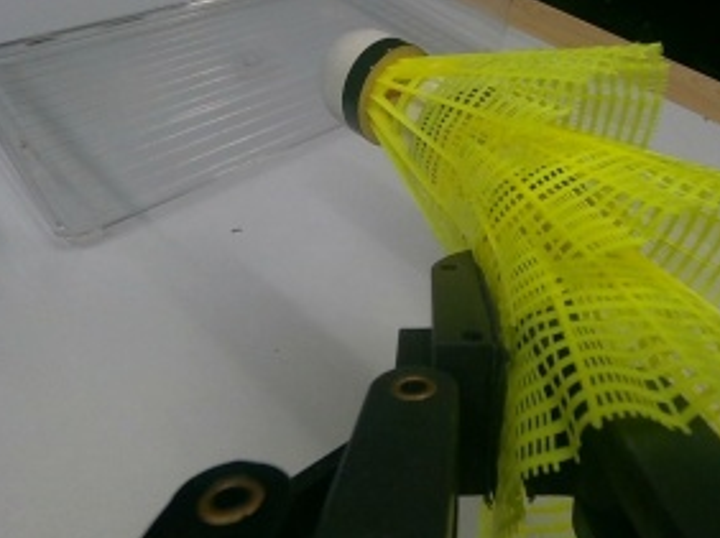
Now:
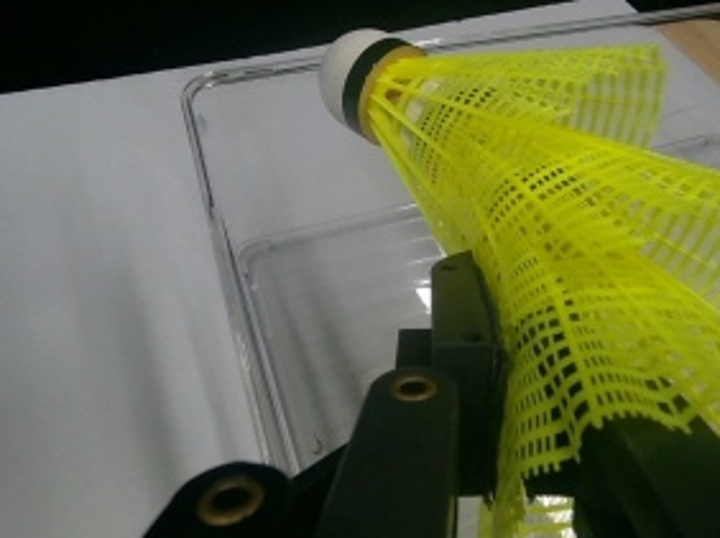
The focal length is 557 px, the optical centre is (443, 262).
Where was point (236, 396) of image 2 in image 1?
out of view
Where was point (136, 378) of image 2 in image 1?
out of view
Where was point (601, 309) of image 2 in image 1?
moved
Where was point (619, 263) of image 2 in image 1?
moved
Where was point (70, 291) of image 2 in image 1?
out of view
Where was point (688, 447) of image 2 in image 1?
on the gripper
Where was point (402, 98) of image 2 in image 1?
moved
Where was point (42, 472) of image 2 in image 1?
out of view
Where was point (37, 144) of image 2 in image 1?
out of view
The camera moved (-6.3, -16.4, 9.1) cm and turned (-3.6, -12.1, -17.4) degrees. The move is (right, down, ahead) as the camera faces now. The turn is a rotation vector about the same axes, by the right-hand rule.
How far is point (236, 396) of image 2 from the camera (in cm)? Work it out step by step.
Same point in image 1: out of view, so can't triangulate
Estimated depth ≈ 18.1 cm
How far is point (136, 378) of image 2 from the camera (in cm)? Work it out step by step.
Same point in image 1: out of view, so can't triangulate
Estimated depth ≈ 17.9 cm
